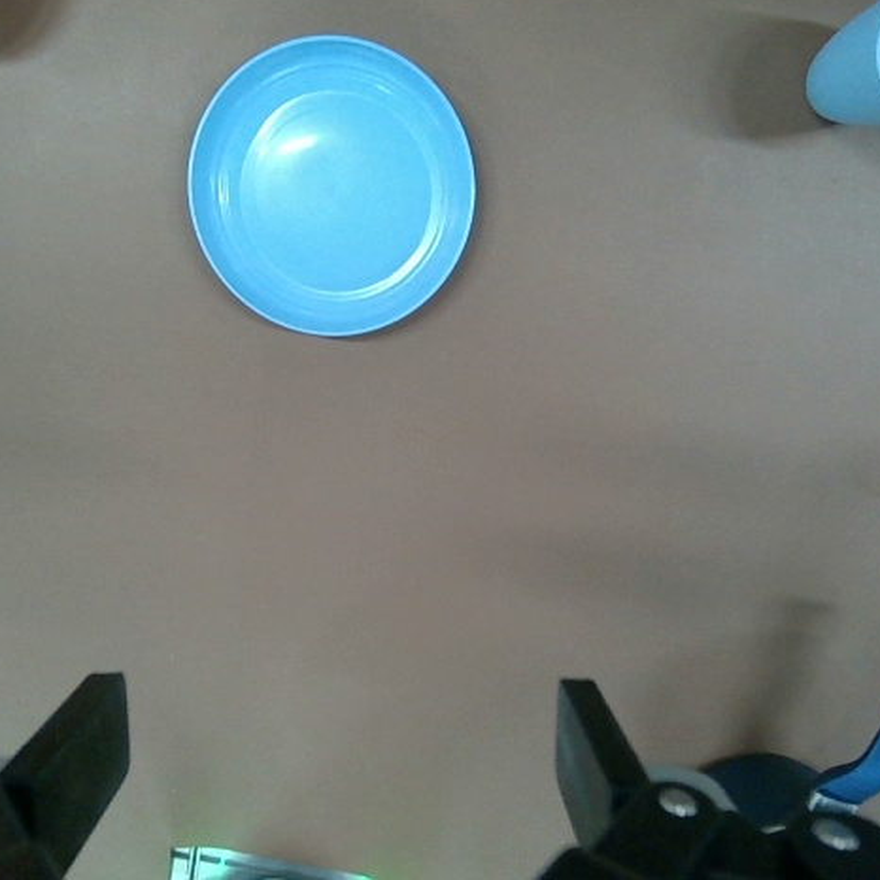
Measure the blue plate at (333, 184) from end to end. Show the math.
True span ≈ 20.2 cm
Edge pixels: (332, 36), (332, 337)
Apparent span = 337 − 36 = 301 px
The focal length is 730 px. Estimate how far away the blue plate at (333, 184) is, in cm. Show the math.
Depth = focal length × true span / apparent span = 730 × 20.2 / 301 = 49.0 cm
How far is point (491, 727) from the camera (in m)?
0.63
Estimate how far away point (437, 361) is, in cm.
55.4
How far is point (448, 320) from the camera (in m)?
0.55
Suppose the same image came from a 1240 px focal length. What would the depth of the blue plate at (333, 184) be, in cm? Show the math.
Depth = focal length × true span / apparent span = 1240 × 20.2 / 301 = 83.2 cm
